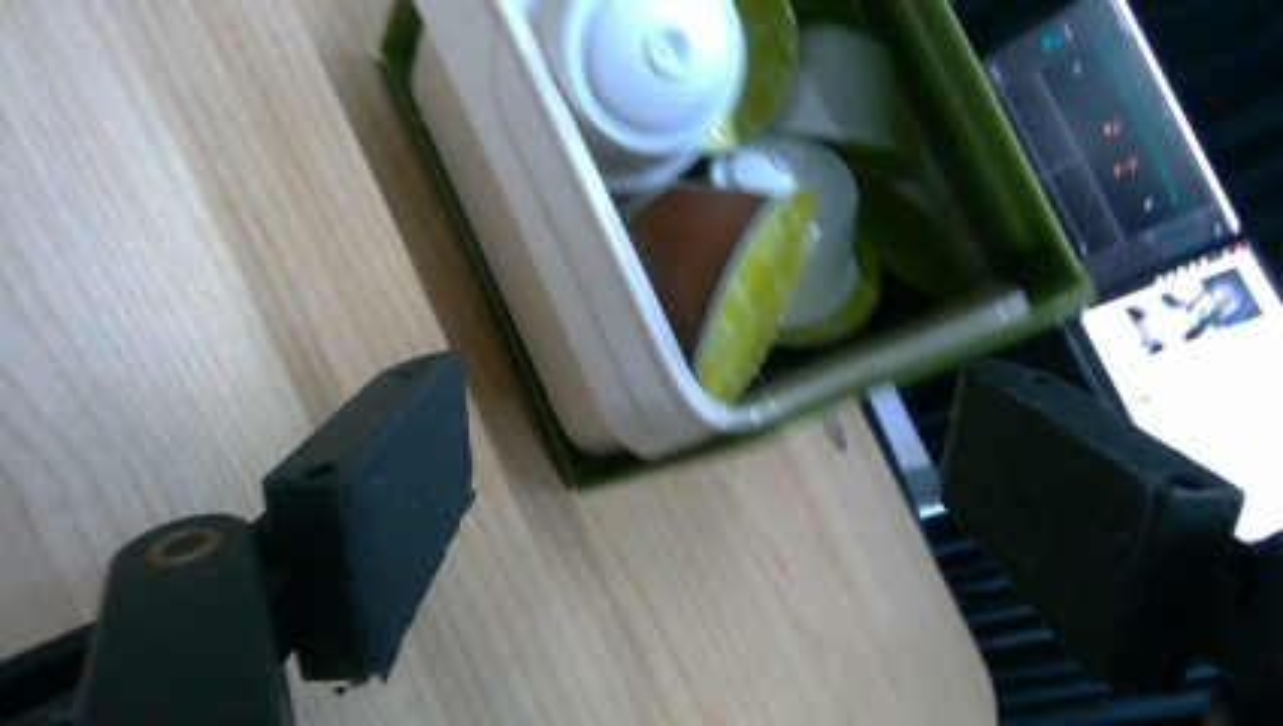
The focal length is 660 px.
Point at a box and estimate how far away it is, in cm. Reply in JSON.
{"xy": [630, 415], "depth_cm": 13.0}
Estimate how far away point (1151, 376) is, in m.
1.58
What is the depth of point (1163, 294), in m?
1.56
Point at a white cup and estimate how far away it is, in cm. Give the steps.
Location: (643, 55)
Edges: (567, 96), (736, 96)
Apparent size = 736 - 567 = 169 px
Real size ~ 3.4 cm
Distance = focal length * real size / apparent size = 660 * 3.4 / 169 = 13.3 cm
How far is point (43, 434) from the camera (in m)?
0.09
